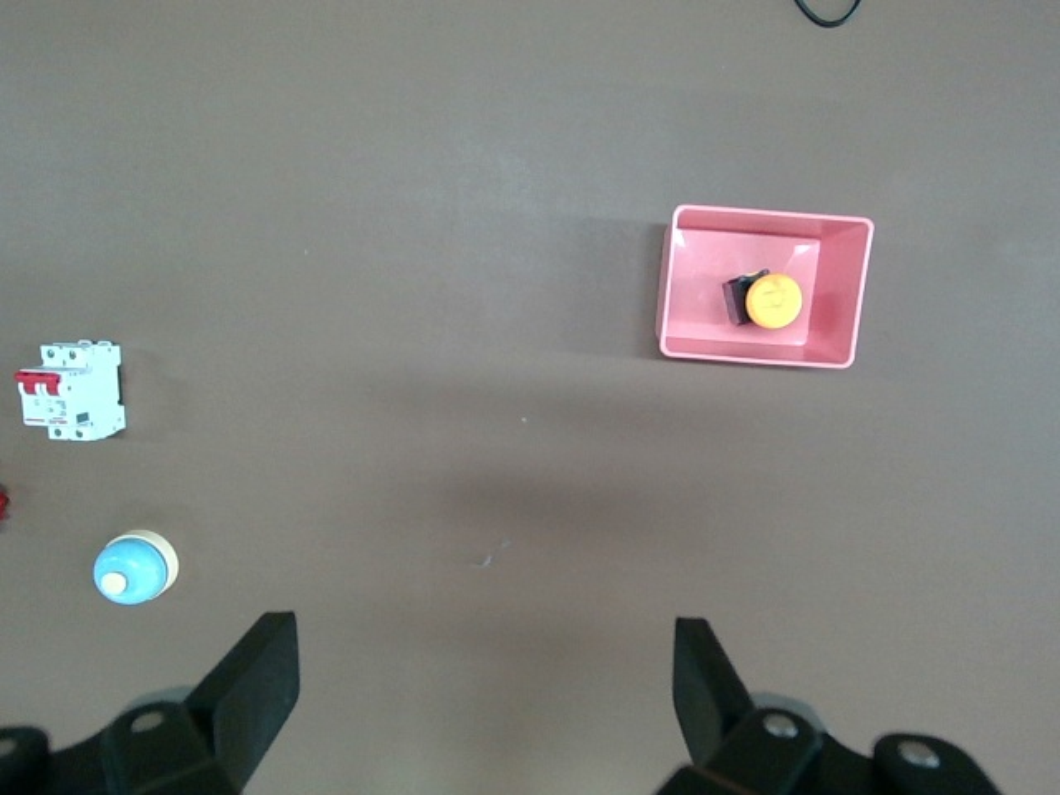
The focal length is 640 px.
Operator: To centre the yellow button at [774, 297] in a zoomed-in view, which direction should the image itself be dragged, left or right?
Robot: left
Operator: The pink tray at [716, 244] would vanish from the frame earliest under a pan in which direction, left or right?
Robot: left
